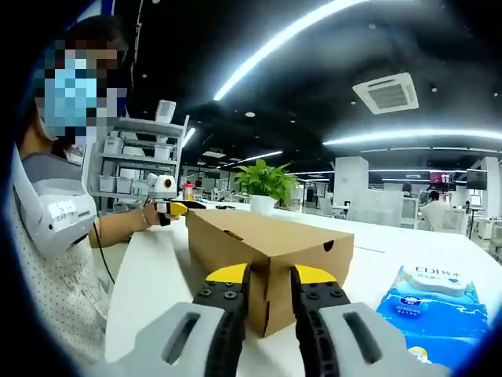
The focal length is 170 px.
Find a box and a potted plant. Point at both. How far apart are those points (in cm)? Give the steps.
Box: at (225, 239), depth ≈ 18.0 cm
Potted plant: at (267, 184), depth ≈ 89.6 cm
Gap in the image plane ≈ 11.4 cm
Depth gap = 89.6 - 18.0 = 71.6 cm
Straight-line distance = √(gap in the image plane² + depth gap²) = √(11.4² + 71.6²) = 72.5 cm
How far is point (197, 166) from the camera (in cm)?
547.1
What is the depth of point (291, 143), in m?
4.656
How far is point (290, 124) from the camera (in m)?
3.606
